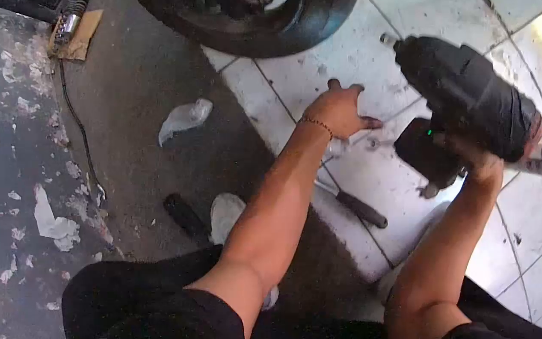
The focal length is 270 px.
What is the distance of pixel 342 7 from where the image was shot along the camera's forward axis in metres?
0.29

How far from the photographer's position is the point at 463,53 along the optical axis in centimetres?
16.7

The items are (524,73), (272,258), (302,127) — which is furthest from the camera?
(524,73)

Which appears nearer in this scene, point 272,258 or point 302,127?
point 272,258

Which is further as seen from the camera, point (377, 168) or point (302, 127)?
point (377, 168)

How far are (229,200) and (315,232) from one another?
195 millimetres

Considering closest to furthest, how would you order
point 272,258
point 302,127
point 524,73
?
point 272,258 → point 302,127 → point 524,73

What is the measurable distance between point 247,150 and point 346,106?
9.99 inches

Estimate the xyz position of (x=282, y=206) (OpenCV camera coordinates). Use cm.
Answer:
(1.4, 4.6, 32.7)

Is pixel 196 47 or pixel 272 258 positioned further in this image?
pixel 196 47

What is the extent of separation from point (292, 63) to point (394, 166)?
30.8cm

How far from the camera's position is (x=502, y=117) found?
0.15 m

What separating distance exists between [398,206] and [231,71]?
46.8 cm

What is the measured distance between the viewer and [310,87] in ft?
1.74

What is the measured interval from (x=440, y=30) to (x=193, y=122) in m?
0.59

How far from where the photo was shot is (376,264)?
0.54m

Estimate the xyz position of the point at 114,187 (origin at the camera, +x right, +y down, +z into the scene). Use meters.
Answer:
(-0.464, 0.057, 0.676)

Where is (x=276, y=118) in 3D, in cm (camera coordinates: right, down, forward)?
(1.1, -10.7, 55.0)

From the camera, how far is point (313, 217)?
0.55 metres

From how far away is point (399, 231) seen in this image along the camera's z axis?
0.52m

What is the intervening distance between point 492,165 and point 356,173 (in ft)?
1.02

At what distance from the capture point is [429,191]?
0.49m

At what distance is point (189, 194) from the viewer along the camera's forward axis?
598 millimetres
